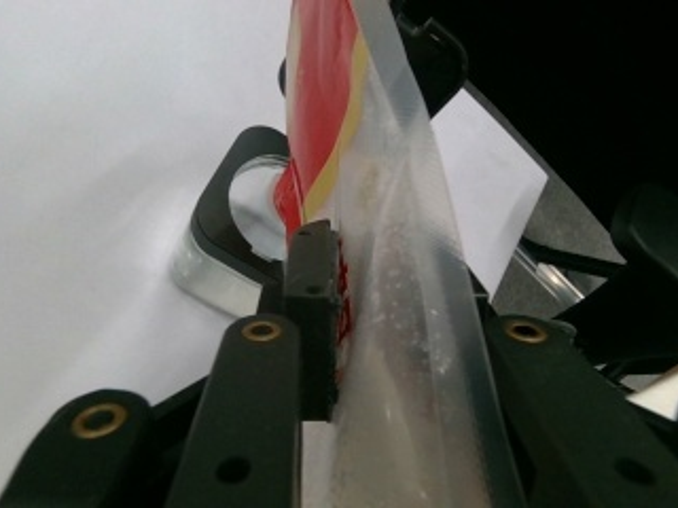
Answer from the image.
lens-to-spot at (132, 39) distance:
302mm
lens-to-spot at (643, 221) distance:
355mm
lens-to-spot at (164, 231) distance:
272mm
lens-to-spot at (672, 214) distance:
370mm
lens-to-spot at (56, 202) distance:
249mm
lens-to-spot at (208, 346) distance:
264mm
